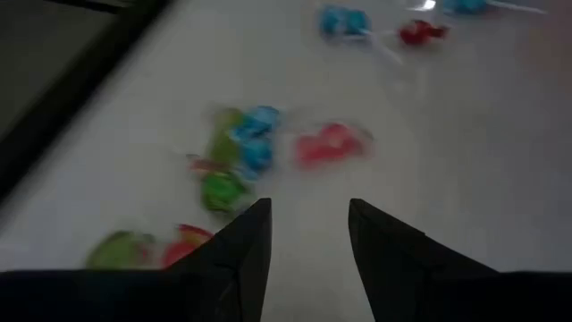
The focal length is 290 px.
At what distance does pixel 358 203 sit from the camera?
0.102 metres

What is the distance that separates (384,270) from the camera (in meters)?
0.077

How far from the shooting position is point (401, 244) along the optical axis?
0.070 m

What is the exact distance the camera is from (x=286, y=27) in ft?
0.927

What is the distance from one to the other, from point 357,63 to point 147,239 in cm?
21.4

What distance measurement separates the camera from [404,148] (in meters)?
0.209

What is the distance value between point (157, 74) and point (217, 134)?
103 mm

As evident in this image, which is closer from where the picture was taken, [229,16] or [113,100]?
[113,100]

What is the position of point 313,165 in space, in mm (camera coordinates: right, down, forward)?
(18, 1, 204)

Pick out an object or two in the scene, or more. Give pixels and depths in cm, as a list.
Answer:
- red sweet (330, 146): 20.3 cm

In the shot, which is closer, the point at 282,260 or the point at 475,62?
the point at 282,260

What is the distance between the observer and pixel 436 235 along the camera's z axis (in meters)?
0.177

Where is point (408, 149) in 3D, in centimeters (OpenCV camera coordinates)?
(8.7, -1.0, 20.9)

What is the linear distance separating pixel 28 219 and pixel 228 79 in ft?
0.567

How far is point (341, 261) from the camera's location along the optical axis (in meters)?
0.171

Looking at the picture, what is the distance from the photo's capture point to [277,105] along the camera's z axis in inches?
9.17

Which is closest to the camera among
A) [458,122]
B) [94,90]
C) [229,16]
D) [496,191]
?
[496,191]

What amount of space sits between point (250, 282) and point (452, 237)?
0.154m
